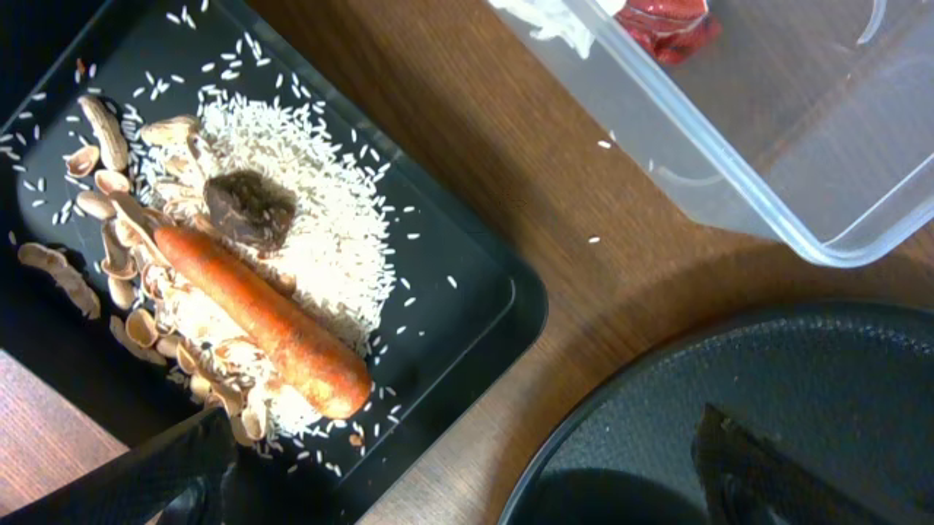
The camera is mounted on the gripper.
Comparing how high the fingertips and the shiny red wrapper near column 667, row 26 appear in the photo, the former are lower.
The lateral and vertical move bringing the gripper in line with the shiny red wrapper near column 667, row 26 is 9.0 cm to the right and 7.5 cm up.
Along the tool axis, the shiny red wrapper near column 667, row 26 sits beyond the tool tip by 16.6 cm.
